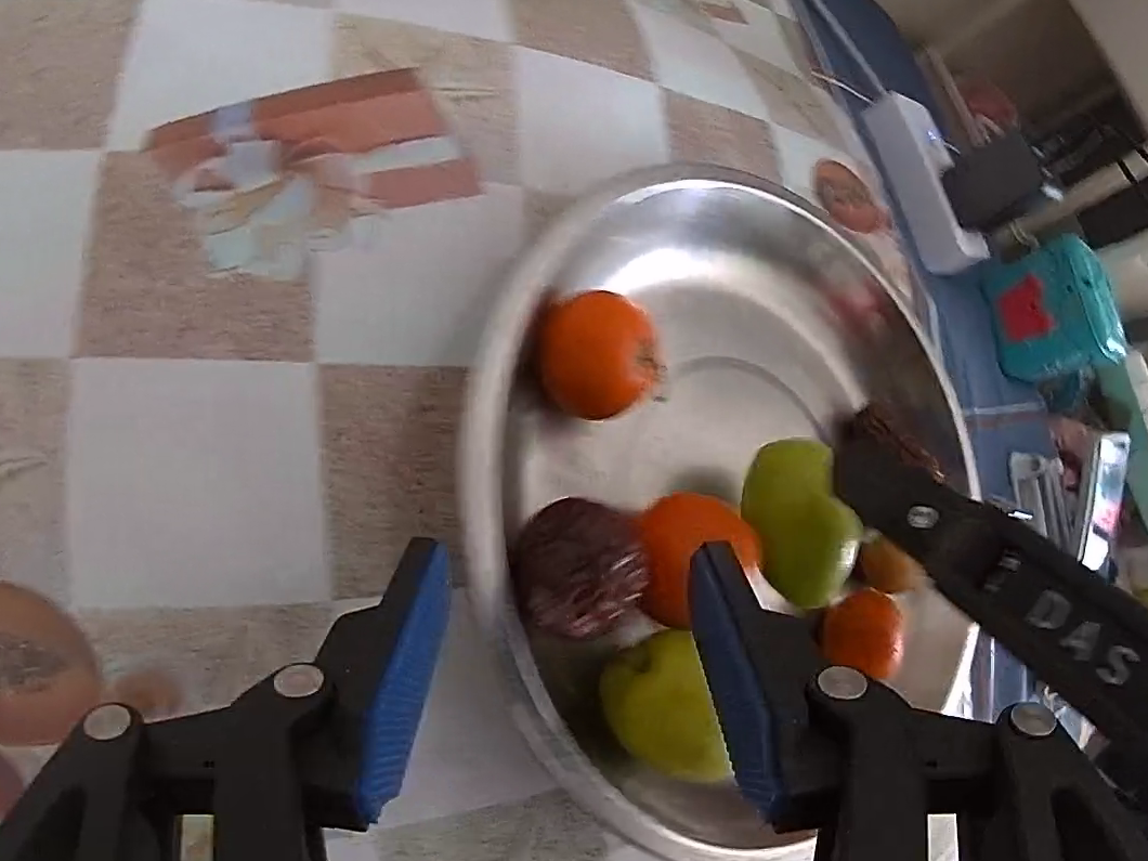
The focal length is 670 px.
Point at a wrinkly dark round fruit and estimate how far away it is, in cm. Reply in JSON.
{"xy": [578, 557], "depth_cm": 15.4}
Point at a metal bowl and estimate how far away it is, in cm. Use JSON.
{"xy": [782, 333], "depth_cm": 25.7}
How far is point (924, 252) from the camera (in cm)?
35.7
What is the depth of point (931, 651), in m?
0.228
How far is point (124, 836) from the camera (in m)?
0.046
